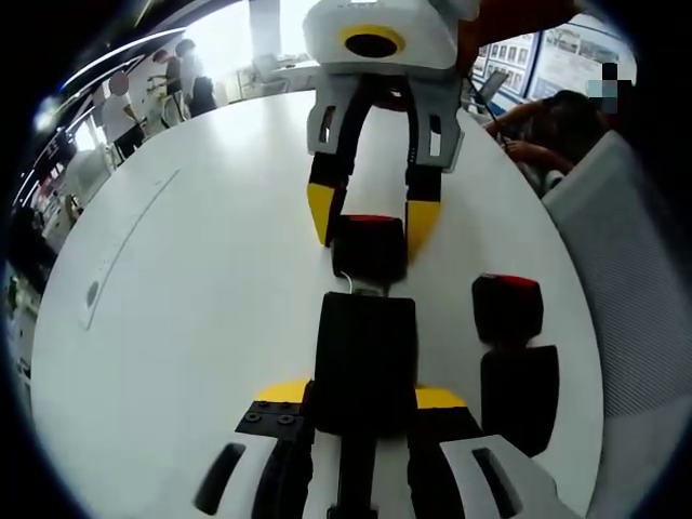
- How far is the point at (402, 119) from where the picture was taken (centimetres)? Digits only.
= 34.6
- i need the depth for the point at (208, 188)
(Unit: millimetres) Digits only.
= 225
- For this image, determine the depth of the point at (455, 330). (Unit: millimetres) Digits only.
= 142
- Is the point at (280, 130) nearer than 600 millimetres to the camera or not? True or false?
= True
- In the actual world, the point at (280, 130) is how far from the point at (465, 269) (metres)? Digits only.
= 0.351
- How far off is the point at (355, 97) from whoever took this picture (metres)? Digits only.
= 0.119
